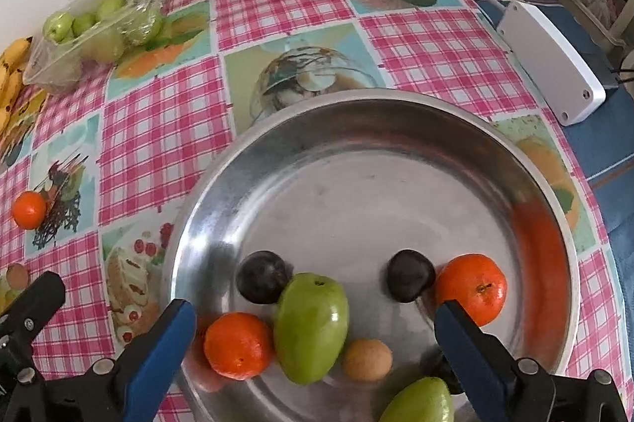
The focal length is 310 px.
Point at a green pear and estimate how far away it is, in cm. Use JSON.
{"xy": [310, 332], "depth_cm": 13.3}
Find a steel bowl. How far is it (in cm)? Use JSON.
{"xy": [343, 179], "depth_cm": 18.5}
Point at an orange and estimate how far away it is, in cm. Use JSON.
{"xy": [238, 344], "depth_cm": 13.8}
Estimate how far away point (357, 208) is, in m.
0.18
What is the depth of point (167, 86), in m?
0.22
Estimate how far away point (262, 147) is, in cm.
16.9
